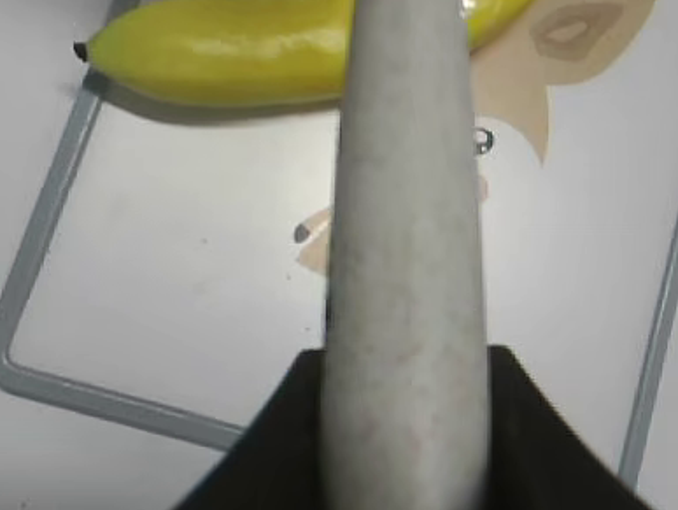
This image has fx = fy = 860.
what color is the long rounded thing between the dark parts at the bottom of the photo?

grey

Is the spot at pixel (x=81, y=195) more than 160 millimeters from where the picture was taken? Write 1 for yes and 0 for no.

1

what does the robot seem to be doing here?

probably reaching for or placing a banana

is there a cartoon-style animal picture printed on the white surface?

yes, part of a tan animal design shows on the white surface.

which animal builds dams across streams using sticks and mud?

beavers build dams out of sticks and mud.

